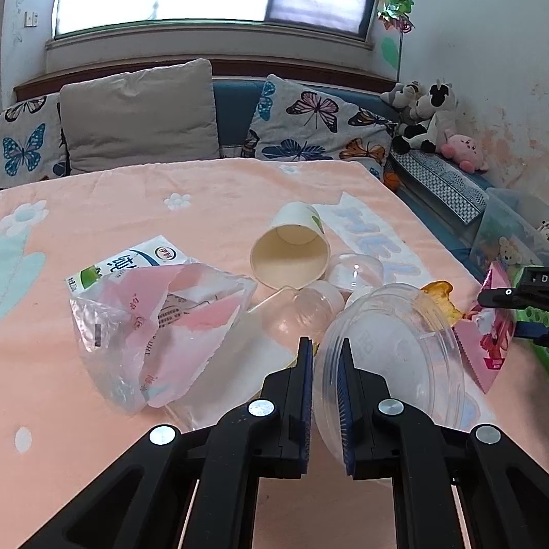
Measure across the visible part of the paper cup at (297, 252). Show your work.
Physical span ≈ 6.3 cm
Endpoints: (267, 230), (323, 272)
Span in the image = √((323 − 267)² + (272 − 230)²) = 70 px
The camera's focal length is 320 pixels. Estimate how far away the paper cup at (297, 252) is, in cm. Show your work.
Distance from the camera = focal length × physical span ÷ span in the image = 320 × 6.3 ÷ 70 = 28.8 cm
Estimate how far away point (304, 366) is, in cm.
10.1
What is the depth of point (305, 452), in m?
0.067
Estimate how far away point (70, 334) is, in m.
0.213
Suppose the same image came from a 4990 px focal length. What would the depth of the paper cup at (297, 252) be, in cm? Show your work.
Distance from the camera = focal length × physical span ÷ span in the image = 4990 × 6.3 ÷ 70 = 449.1 cm
